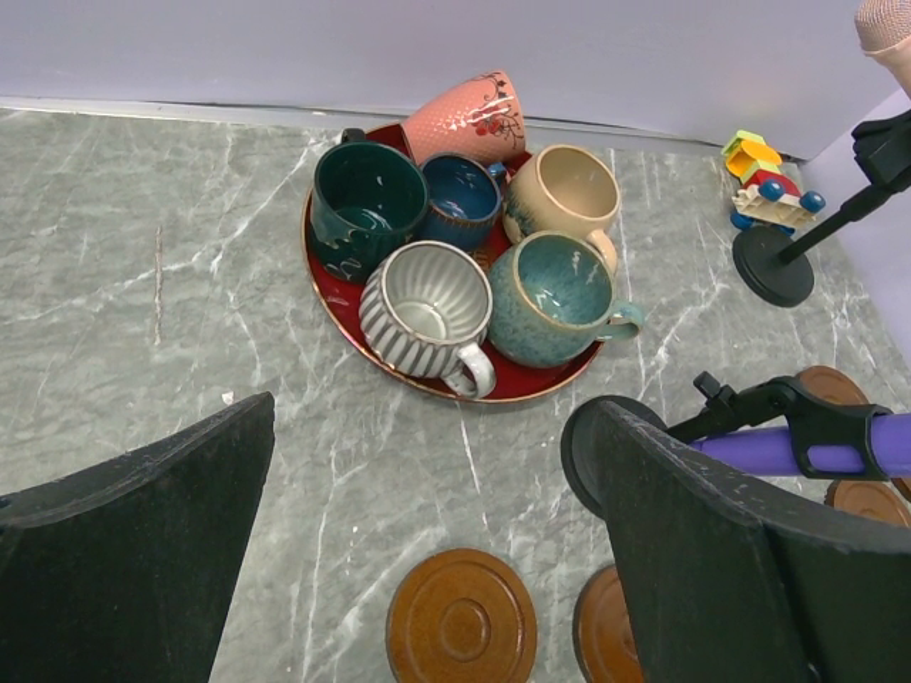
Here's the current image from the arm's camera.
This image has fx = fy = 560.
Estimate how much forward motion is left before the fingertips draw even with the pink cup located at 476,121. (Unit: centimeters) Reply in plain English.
The forward distance from the fingertips along the gripper's pointing direction to the pink cup located at 476,121 is 39 centimeters.

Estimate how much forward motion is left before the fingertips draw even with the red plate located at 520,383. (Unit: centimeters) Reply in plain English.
The forward distance from the fingertips along the gripper's pointing direction to the red plate located at 520,383 is 20 centimeters.

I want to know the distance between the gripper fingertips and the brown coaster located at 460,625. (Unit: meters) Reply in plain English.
Straight-line range from the fingertips to the brown coaster located at 460,625: 0.30 meters.

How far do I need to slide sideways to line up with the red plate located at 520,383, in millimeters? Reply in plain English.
The lateral shift required before the jaws line up with the red plate located at 520,383 is 61 millimeters to the right.

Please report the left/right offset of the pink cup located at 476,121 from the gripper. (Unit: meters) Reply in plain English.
I need to move sideways to line up with the pink cup located at 476,121, and the move is 0.02 meters to the right.

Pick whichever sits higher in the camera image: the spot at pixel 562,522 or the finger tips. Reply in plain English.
The finger tips are higher in the camera image.

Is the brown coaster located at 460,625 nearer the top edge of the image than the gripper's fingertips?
No.

